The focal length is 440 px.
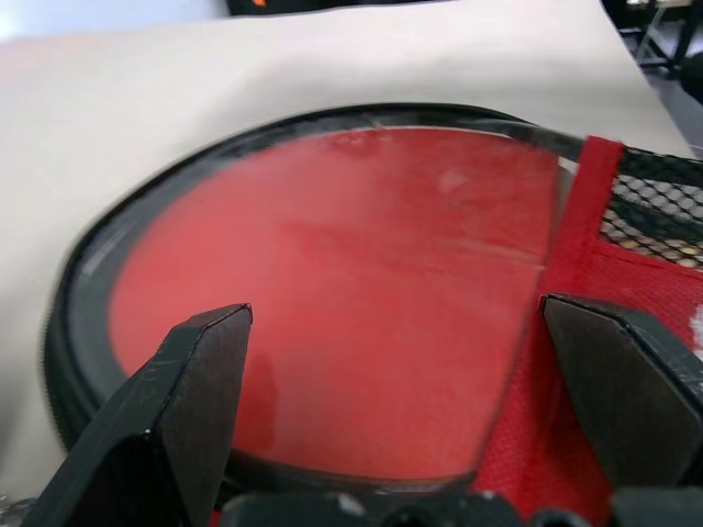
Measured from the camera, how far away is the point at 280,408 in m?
0.100

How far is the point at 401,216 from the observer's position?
15.4 centimetres

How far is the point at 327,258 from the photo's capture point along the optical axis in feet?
0.476

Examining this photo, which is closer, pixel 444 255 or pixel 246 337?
pixel 246 337

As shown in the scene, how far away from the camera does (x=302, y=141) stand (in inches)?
8.04

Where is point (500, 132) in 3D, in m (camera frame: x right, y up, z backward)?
(0.060, 0.054, -0.174)

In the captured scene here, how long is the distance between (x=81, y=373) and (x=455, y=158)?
14.3 cm

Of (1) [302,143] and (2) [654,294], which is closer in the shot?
(2) [654,294]

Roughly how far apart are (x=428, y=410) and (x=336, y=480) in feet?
0.084

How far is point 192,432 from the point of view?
6.7 cm

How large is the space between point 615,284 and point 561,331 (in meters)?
0.023

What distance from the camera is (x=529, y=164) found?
156 mm

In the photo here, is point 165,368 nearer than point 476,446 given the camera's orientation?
Yes

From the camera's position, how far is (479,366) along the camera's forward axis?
10.4cm

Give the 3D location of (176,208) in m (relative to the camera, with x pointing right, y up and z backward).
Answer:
(-0.074, 0.024, -0.181)

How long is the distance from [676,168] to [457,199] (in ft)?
0.212

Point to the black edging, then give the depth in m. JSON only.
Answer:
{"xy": [64, 331], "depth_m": 0.120}

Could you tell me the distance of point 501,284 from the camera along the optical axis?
0.122 meters
